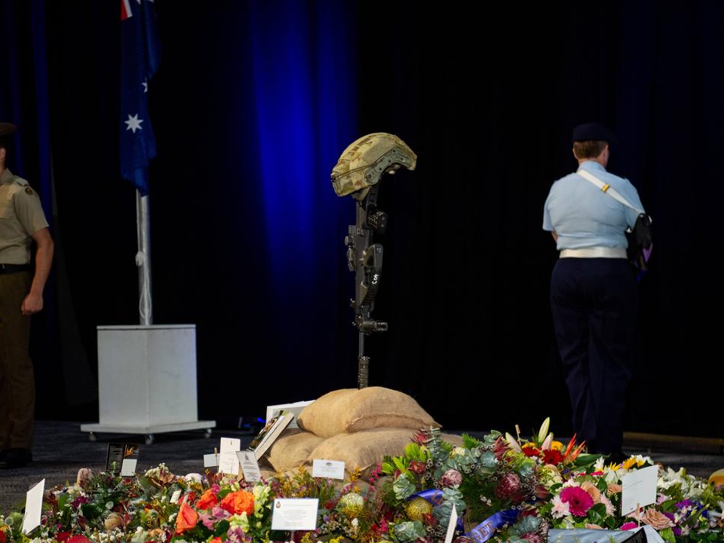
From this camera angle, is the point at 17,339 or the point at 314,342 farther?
the point at 314,342

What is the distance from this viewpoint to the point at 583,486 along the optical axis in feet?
16.2

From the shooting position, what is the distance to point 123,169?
12.1 m

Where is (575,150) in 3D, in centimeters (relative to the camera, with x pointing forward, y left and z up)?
(903, -82, 46)

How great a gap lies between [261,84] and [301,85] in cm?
27

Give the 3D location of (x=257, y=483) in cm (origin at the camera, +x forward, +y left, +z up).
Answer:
(509, 23, -46)

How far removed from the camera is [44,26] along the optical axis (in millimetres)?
14318

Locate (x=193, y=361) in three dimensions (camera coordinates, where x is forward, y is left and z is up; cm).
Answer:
(1217, 87, -47)

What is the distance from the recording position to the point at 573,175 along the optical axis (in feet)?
29.6

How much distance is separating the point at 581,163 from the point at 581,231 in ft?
0.97

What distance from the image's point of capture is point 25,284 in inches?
392

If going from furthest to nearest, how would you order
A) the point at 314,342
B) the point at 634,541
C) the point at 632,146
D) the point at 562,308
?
the point at 314,342 > the point at 632,146 > the point at 562,308 > the point at 634,541

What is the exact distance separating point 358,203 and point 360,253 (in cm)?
16

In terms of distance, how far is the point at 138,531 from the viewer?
195 inches

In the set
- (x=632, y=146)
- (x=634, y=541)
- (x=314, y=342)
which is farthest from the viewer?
(x=314, y=342)

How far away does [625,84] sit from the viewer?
11.0 m

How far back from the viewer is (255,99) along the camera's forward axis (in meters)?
13.3

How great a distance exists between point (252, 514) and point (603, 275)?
13.7ft

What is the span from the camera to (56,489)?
5.98m

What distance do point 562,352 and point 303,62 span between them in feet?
14.6

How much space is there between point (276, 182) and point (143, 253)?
149 centimetres

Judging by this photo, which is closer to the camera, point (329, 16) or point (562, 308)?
point (562, 308)
